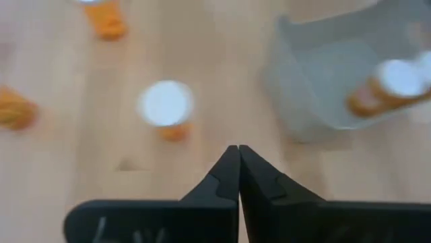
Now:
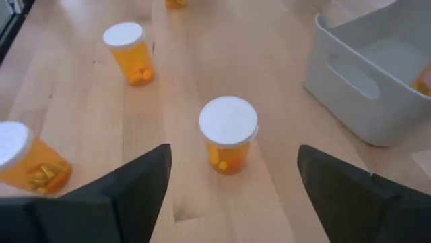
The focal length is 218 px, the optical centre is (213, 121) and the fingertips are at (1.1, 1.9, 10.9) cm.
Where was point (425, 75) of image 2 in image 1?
[362, 91]
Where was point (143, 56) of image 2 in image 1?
[112, 13]
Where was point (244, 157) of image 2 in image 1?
[184, 131]
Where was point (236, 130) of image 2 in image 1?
[168, 114]
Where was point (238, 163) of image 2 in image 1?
[177, 135]
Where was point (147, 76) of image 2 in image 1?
[115, 32]
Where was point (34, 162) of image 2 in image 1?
[7, 99]
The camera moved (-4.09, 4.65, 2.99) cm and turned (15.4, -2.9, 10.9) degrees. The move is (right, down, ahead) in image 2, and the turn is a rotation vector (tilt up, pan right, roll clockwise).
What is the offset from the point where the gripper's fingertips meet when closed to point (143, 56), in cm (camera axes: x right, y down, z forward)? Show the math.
Same point in image 1: (112, 13)
Lens distortion: small
With the camera's turn undone = (112, 13) rotated by (-15.4, 2.9, -10.9) degrees = (121, 97)
Parallax in y = 97 - 56 = 41 px
Pixels from centre = 97 - 121 = -24 px
Depth = (focal length · move down - pixels from centre · move ahead) / parallax = (218 · 4.65 - (-24) · 2.99) / 41 = (1013.7 - (-71.76)) / 41 = 1085.46 / 41 = 26.5 cm
Right of the camera = (x - centre x) · depth / focal length = (143 - 213) · 26.5 / 218 = -8.5 cm
Down from the camera = (y - centre y) · depth / focal length = (56 - 121) · 26.5 / 218 = -7.9 cm
From the fingertips = (right, down, depth) - fingertips = (-8.5, -7.9, 26.5) - (1.1, 1.9, 10.9) = (-9.6, -9.8, 15.6) cm
Between the fingers? no
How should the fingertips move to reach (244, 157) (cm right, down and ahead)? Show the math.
Same point in image 1: (184, 131)
Lens distortion: small
With the camera's turn undone = (184, 131) rotated by (-15.4, 2.9, -10.9) degrees = (202, 196)
Parallax in x = 202 - 244 = -42 px
Pixels from centre = 202 - 213 = -11 px
Depth = (focal length · move right - pixels from centre · move ahead) / parallax = (218 · (-4.09) - (-11) · 2.99) / (-42) = (-891.62 - (-32.89)) / (-42) = -858.73 / (-42) = 20.4 cm
Right of the camera = (x - centre x) · depth / focal length = (244 - 213) · 20.4 / 218 = 2.9 cm
Down from the camera = (y - centre y) · depth / focal length = (157 - 121) · 20.4 / 218 = 3.4 cm
From the fingertips = (right, down, depth) - fingertips = (2.9, 3.4, 20.4) - (1.1, 1.9, 10.9) = (1.8, 1.5, 9.5) cm
Between the fingers? no
